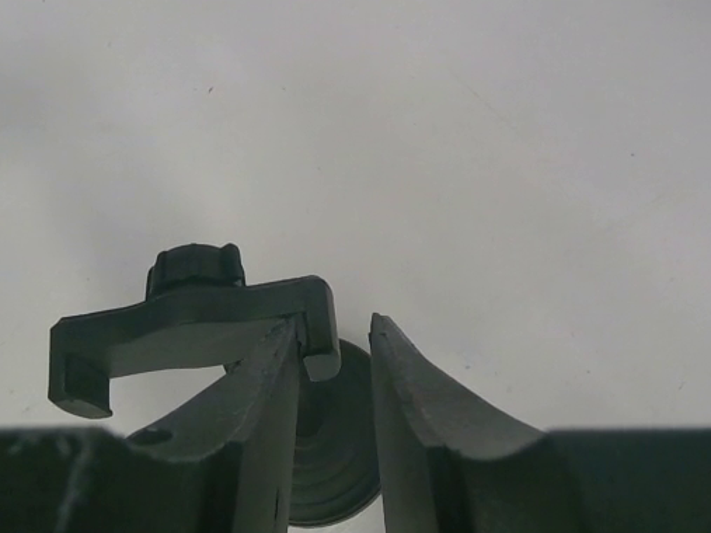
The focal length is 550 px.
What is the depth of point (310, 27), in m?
0.503
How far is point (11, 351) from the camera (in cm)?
38.2
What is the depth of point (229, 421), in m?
0.082
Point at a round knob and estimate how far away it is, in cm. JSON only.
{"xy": [188, 265], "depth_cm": 15.3}
